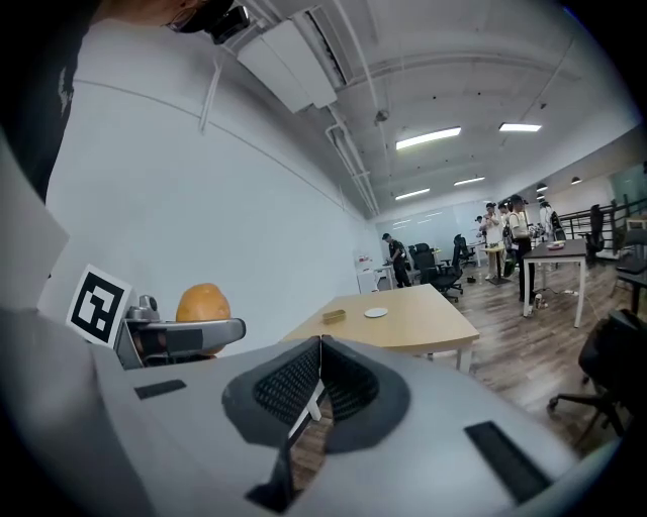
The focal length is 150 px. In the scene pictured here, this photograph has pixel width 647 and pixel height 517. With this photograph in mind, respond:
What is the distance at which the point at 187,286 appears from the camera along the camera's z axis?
461 mm

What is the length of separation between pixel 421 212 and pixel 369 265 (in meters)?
3.992

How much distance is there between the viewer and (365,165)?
143.07 inches

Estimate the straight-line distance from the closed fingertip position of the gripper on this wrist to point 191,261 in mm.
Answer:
645

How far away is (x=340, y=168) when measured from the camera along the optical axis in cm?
318.9

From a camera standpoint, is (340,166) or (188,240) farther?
(340,166)

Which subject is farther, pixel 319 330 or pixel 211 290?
pixel 319 330

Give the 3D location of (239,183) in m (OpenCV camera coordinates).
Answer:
(-0.488, -0.443, 0.759)

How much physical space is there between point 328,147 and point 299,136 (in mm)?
1090

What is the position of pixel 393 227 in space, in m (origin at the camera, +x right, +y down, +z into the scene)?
(2.608, -1.209, 5.337)

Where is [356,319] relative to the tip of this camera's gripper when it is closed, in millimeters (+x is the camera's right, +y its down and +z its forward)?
(208, 316, 790)

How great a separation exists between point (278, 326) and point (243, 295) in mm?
300

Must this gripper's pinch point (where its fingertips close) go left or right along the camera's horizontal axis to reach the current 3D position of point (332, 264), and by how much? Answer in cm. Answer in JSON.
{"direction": "right", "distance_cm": 10.2}

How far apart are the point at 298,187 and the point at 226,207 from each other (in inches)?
34.33

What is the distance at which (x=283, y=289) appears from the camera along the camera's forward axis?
95.2 centimetres

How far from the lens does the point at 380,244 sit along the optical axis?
18.384 ft

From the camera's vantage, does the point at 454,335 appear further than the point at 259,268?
No

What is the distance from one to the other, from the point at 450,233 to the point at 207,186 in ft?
21.207

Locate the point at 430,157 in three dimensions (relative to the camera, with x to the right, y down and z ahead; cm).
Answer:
(306.8, -298.2, 337.9)

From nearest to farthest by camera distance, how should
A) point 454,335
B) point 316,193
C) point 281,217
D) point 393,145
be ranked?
point 454,335 < point 281,217 < point 316,193 < point 393,145

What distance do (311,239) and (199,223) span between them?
0.982 m

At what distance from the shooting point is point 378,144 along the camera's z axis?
2.832m

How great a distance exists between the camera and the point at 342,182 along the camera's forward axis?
3.186 m

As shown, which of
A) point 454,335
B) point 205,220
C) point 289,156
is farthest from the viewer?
point 289,156

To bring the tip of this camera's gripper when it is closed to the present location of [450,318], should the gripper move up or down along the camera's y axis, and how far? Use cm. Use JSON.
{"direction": "down", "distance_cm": 22.6}

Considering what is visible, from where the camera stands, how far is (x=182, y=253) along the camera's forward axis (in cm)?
46.2

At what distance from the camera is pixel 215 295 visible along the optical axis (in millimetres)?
165
